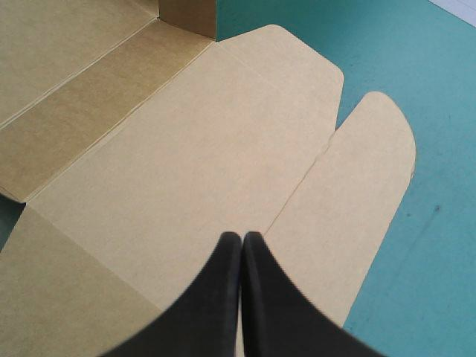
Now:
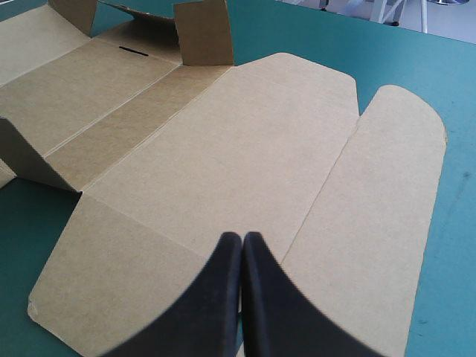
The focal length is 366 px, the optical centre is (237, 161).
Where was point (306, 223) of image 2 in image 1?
hidden
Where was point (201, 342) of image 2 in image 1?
on the gripper
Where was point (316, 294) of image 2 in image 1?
hidden
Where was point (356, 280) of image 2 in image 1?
hidden
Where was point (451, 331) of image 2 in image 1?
out of view
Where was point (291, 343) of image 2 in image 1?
on the gripper
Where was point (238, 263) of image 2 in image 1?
on the gripper
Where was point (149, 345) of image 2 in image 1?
on the gripper
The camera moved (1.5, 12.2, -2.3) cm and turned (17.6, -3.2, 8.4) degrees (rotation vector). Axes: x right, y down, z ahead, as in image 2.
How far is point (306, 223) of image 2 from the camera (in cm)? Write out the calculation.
Same point in image 1: hidden, so can't triangulate
Depth by eye ~ 33.4 cm
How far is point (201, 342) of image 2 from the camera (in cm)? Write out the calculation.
Same point in image 1: it moves with the camera, so can't triangulate
Depth by eye ~ 6.3 cm
